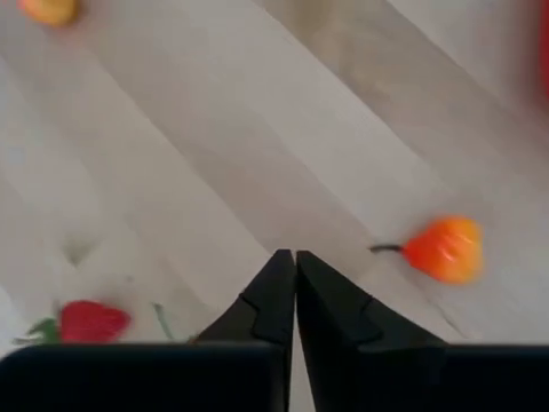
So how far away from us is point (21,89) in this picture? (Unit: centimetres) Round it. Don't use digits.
twenty-three centimetres
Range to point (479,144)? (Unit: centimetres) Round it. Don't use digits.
nineteen centimetres
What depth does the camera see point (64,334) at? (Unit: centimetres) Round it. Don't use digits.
nineteen centimetres
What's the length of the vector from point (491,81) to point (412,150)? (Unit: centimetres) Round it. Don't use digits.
five centimetres
